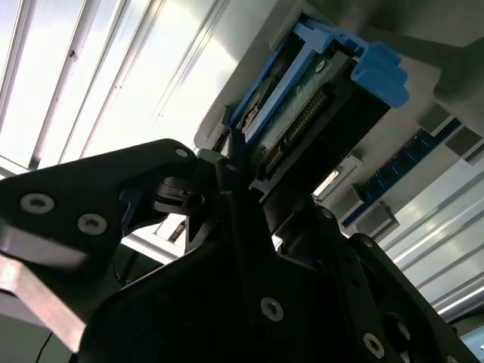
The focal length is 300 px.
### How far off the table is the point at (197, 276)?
about 8.0 inches

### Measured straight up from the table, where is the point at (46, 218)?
about 8.1 inches

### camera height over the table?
about 10.0 inches

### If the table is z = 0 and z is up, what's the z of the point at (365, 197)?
about 0.9 inches

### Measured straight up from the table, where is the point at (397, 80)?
about 6.5 inches

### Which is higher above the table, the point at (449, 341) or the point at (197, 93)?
the point at (449, 341)

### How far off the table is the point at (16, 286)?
about 8.4 inches

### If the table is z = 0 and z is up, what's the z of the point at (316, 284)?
about 7.7 inches

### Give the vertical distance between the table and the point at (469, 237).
about 0.0 inches

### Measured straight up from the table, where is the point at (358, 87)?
about 6.3 inches

